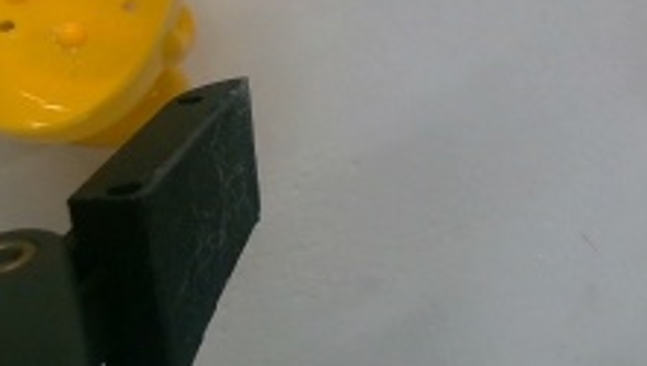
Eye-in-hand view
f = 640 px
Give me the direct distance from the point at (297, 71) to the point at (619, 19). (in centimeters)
Approximately 12.5cm.
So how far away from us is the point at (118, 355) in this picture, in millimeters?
Approximately 84mm.
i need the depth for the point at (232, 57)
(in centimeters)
Approximately 21.1cm.
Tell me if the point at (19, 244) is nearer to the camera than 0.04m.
Nope.
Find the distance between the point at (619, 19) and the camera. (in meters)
Approximately 0.226m.
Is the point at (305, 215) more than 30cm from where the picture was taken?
Nope.
